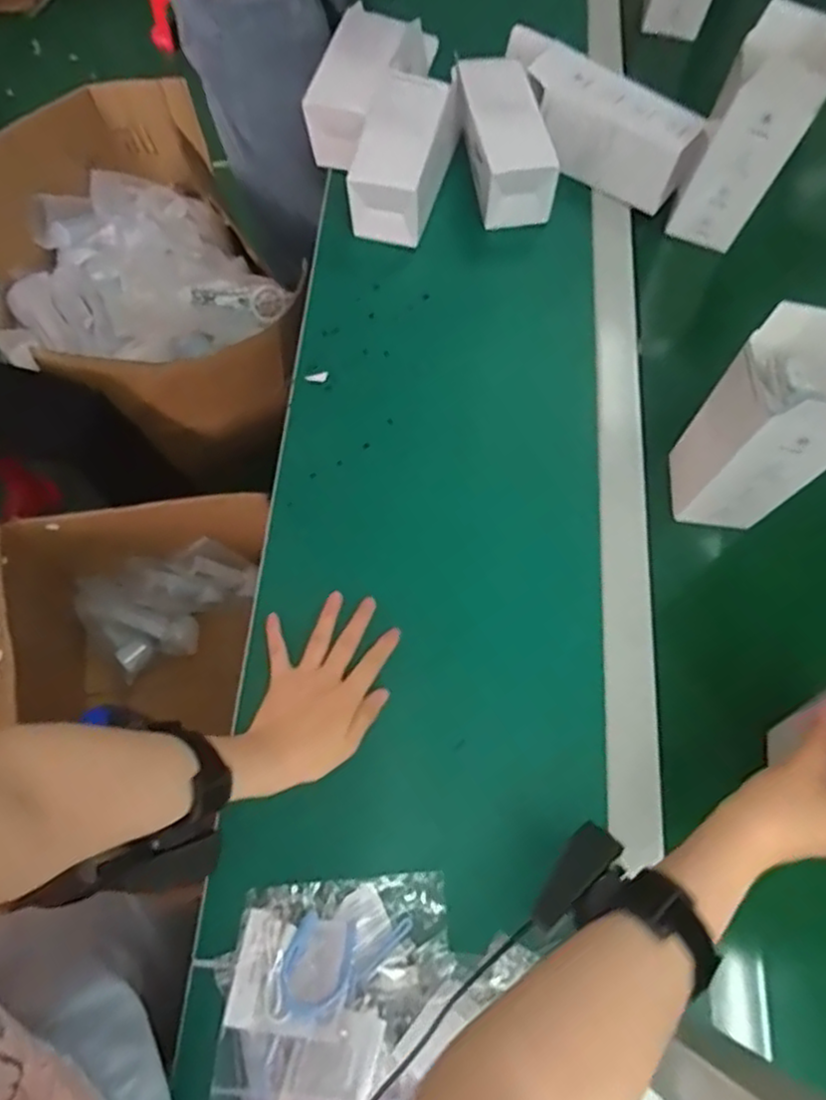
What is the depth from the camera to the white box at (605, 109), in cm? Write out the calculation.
Edge pixels: (506, 48), (701, 152)
Real size parallel to the image plane ≈ 24.8 cm
Apparent size = √((701 − 506)² + (152 − 48)²) = 221 px
Focal length ≈ 690 px
Depth = focal length × real size / apparent size = 690 × 24.8 / 221 = 77.4 cm
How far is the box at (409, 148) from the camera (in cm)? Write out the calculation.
Edge pixels: (429, 78), (375, 241)
Real size parallel to the image plane ≈ 18.7 cm
Apparent size = √((429 − 375)² + (241 − 78)²) = 172 px
Depth = focal length × real size / apparent size = 690 × 18.7 / 172 = 75.0 cm
